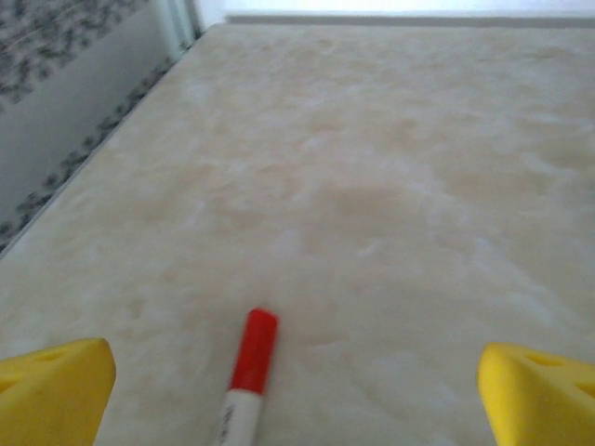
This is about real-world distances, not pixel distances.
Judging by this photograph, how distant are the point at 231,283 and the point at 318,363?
0.217 feet

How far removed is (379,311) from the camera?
18.7cm

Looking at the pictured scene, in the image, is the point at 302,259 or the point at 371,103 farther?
the point at 371,103

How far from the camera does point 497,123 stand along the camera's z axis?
0.277 metres

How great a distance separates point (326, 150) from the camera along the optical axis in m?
0.274

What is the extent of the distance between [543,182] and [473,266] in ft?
0.288

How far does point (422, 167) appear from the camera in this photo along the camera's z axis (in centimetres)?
25.3

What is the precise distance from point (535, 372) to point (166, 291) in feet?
0.592

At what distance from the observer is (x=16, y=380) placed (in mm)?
69

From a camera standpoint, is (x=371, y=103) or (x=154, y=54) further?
(x=154, y=54)

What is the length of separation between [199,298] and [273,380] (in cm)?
6.2

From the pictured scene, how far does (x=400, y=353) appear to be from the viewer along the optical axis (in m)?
0.173

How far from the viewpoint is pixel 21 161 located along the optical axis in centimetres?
30.2

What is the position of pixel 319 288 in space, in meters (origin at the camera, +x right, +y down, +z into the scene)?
(0.015, 0.034, 0.199)

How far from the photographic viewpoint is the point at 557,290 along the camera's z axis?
18.5cm

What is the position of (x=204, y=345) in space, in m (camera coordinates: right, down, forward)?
(-0.044, 0.060, 0.184)

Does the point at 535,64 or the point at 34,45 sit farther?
the point at 535,64
